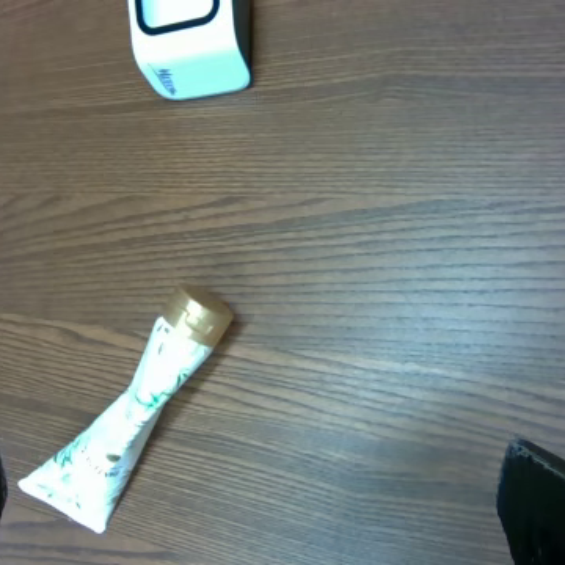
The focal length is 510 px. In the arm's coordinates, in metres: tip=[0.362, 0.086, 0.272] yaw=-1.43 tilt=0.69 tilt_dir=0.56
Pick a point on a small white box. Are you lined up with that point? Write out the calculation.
Small white box: pixel (189, 32)
Where the gripper would land if it went straight down: (378, 403)
Error right in the picture ≈ -0.128 m
Error up in the picture ≈ 0.280 m
Picture right, in the arm's axes = (cos(yaw), sin(yaw)) = (cos(-1.43), sin(-1.43)) = (0.140, -0.990)
Picture up, in the arm's axes = (-sin(yaw), cos(yaw)) = (0.990, 0.140)
Move = error right × picture right + error up × picture up = -0.128 × (0.140, -0.990) + 0.280 × (0.990, 0.140) = (0.259, 0.166) m
Target = tip + move = (0.362, 0.086) + (0.259, 0.166) = (0.621, 0.252) m
Distance to move = √(0.259² + 0.166²) = 0.308 m
Lined up (within 0.02 m)? 0.308 ≥ 0.02, so no
